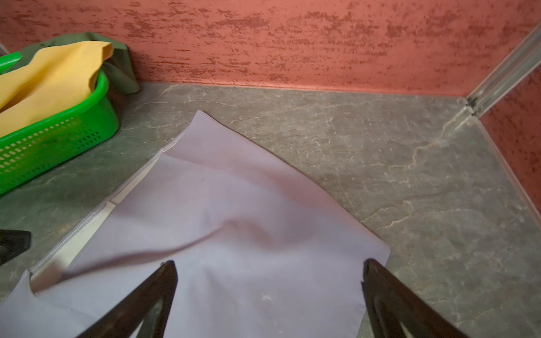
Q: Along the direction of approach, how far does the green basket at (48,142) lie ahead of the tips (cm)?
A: The axial distance from the jaws to the green basket at (48,142) is 23.1 centimetres.
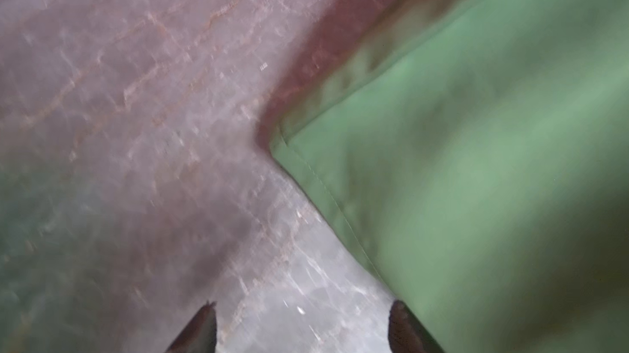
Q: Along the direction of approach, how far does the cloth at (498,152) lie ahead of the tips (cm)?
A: The axial distance from the jaws to the cloth at (498,152) is 4.9 centimetres.
